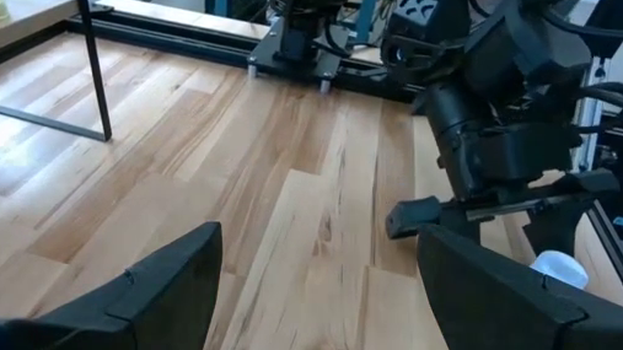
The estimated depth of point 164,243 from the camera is 323 mm.
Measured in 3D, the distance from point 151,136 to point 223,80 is 163 mm.
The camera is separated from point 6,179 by 350 mm.
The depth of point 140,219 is 339 mm.
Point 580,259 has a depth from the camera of 383 mm.
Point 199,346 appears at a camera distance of 86 mm.
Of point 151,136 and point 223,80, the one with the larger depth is point 223,80.
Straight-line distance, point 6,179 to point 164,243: 169 mm.
